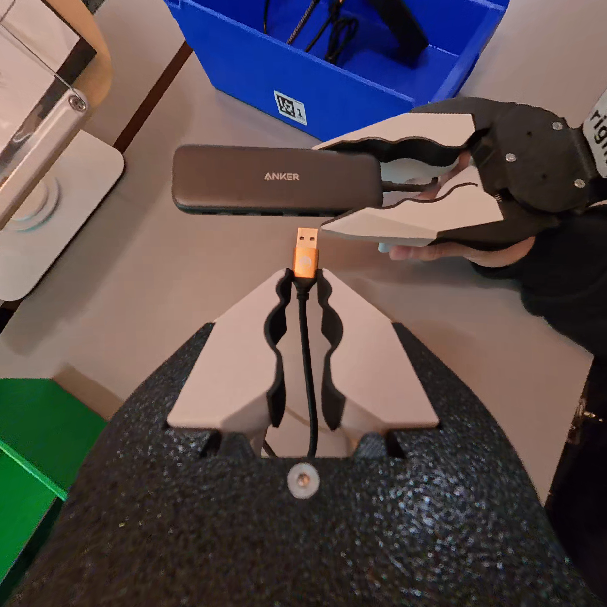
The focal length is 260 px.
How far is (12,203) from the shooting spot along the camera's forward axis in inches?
8.68

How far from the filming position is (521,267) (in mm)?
224

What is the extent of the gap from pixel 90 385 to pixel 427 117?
0.393 m

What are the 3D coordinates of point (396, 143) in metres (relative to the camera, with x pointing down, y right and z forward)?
(-0.097, 0.056, 0.157)

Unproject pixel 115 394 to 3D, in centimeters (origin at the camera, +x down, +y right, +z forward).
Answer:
(9.7, -20.3, 28.7)

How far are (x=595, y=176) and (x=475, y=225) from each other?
0.262 ft

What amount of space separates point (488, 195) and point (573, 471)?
1.067 feet

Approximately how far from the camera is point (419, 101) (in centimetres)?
31.8

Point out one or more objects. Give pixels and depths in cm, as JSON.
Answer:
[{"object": "grey table", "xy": [145, 251], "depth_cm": 31.4}, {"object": "blue bin", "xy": [297, 75], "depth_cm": 24.6}]

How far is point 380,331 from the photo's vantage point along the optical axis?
92 mm

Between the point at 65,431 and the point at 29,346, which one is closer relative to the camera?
the point at 65,431

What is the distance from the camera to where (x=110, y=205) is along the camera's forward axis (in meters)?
0.329

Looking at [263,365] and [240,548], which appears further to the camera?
[263,365]

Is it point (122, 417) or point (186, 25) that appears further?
point (186, 25)

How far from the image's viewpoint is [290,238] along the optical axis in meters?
0.303

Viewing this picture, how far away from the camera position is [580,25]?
32.2cm

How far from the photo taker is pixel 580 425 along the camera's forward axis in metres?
0.287

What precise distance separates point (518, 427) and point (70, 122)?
49.2 centimetres
